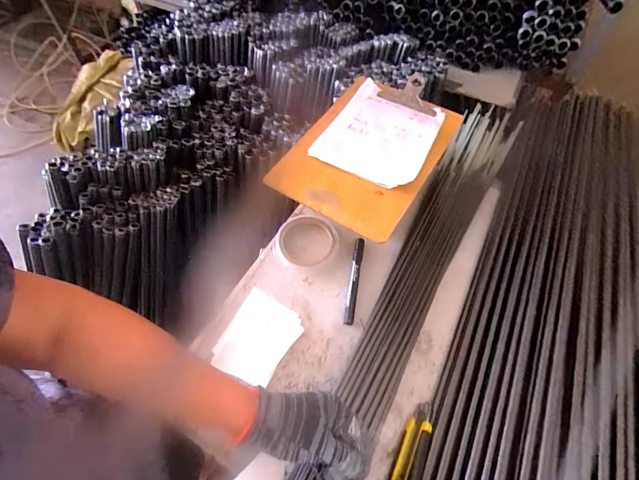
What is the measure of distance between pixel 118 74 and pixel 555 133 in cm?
156.6

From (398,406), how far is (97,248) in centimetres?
58.9

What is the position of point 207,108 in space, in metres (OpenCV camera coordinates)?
(-0.264, -0.306, 0.800)

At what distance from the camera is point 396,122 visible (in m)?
0.545

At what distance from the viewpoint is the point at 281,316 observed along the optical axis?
49.1 cm

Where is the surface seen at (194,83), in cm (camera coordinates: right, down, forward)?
(-30.1, -37.3, 82.0)

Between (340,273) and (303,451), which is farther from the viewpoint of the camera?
(340,273)

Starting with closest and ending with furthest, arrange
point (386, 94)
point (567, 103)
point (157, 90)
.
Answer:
1. point (386, 94)
2. point (567, 103)
3. point (157, 90)

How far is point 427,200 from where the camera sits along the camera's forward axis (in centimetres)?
57.9

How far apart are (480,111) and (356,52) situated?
0.306 metres

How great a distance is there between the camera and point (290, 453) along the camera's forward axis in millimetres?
313

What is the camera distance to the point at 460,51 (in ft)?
2.649

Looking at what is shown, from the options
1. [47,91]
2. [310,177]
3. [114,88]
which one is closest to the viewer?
[310,177]

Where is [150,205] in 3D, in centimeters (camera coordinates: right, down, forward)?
(-32.6, -6.6, 65.7)

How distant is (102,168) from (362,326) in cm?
56.9

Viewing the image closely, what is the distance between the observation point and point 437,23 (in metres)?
0.772

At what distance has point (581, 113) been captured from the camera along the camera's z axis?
702mm

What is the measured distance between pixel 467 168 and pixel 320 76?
380 millimetres

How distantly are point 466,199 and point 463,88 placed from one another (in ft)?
1.126

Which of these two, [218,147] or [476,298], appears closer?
[476,298]

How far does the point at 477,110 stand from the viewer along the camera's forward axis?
69.4 centimetres

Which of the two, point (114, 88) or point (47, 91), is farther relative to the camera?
point (47, 91)

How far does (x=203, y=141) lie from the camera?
0.771 meters
